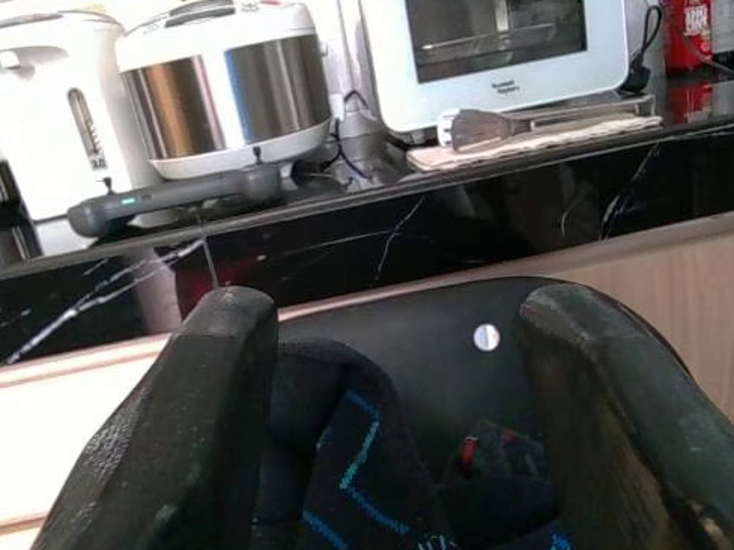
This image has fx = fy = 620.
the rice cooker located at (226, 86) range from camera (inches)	24.9
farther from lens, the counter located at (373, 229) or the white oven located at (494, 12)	white oven
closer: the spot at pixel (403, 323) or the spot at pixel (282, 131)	spot at pixel (403, 323)
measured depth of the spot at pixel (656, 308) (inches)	22.8
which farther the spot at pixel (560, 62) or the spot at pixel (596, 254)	spot at pixel (560, 62)
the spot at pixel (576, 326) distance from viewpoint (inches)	3.3
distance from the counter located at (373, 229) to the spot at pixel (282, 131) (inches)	8.3
